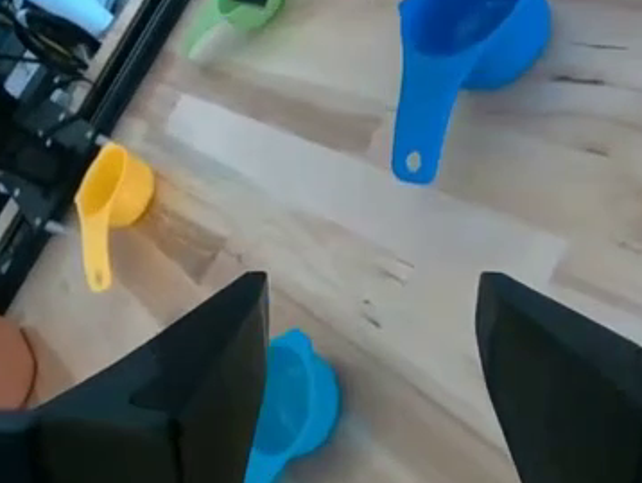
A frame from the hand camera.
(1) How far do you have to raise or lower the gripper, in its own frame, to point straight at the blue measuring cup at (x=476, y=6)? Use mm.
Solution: You'd move 43 millimetres up.
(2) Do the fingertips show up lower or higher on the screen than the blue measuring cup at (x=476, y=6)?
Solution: The fingertips are lower in the picture.
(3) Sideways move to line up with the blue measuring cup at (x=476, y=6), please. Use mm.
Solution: My estimate is 79 millimetres right.
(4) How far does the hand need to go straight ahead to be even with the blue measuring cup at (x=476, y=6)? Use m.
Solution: Still 0.261 metres.
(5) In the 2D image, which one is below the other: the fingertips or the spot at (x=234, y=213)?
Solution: The fingertips appear below the spot at (x=234, y=213) in the 2D image.
